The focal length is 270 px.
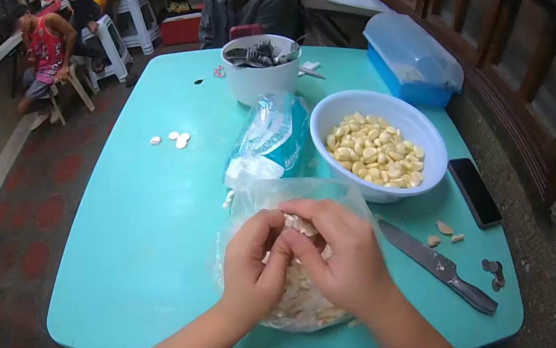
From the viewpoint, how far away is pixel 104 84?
2.115 metres

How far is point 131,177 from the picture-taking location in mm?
492

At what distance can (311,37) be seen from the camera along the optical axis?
2062 millimetres

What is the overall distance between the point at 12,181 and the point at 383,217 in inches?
95.89

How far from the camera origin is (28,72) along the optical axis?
4.885 feet

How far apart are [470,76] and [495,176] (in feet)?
0.838

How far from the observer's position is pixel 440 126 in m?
0.619

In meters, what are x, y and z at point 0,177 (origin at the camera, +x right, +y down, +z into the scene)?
(-2.328, -0.109, 1.417)

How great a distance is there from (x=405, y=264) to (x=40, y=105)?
8.788 ft

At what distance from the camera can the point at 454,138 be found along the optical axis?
1.948 ft

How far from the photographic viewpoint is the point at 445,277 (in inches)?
14.46

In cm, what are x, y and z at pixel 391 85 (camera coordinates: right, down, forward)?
(31.9, -25.3, 69.0)

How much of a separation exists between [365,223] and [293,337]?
19.2 cm

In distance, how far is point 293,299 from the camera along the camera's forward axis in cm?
29.3

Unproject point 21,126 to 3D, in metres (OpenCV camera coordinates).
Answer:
(-2.333, -0.582, 1.670)

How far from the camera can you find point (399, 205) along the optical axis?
0.467 m

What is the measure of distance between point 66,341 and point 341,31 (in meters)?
1.863
